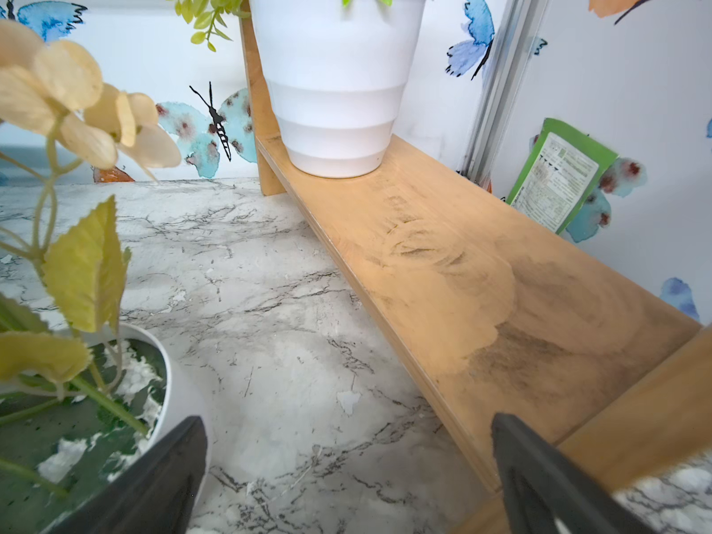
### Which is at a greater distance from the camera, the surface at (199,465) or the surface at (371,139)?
the surface at (371,139)

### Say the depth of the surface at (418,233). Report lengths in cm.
21.1 centimetres

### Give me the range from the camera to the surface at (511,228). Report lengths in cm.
22.1 centimetres

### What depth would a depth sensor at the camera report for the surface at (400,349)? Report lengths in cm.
15.1 centimetres

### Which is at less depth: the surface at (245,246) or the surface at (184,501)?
the surface at (184,501)

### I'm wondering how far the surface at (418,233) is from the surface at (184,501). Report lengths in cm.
17.8 centimetres

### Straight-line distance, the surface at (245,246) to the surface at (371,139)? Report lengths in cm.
16.1 centimetres

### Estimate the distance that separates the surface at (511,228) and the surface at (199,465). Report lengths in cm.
22.3 centimetres

